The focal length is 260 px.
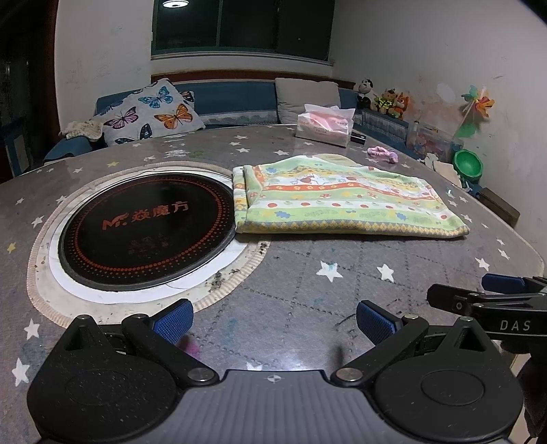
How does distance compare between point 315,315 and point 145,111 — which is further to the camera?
point 145,111

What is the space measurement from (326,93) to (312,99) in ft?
0.522

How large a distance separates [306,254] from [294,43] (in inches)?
119.23

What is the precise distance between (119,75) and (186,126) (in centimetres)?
79.3

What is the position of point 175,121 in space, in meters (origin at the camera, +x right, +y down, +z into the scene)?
(-0.596, -0.708, 1.321)

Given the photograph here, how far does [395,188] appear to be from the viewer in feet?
1.159

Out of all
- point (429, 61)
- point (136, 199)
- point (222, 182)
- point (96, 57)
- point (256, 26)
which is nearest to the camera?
point (136, 199)

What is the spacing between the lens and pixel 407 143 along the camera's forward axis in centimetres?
173.2

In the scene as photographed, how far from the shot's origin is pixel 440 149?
1.478m

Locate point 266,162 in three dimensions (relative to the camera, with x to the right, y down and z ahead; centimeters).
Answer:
(-1.6, -12.9, 41.3)

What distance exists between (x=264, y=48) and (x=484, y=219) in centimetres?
281.5

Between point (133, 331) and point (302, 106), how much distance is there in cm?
205.0

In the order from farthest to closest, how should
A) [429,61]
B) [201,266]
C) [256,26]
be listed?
[256,26] → [429,61] → [201,266]

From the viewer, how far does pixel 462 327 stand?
0.075m

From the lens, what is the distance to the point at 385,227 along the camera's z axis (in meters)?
0.262

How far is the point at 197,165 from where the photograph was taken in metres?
0.388

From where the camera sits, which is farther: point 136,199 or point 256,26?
point 256,26

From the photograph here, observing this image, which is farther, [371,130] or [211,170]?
[371,130]

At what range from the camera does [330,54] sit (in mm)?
2450

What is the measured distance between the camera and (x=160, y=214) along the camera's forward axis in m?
0.281

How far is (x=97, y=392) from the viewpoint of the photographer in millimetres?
42

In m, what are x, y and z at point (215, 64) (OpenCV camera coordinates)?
(-0.564, -1.652, 1.939)

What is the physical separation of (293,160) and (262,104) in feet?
5.689
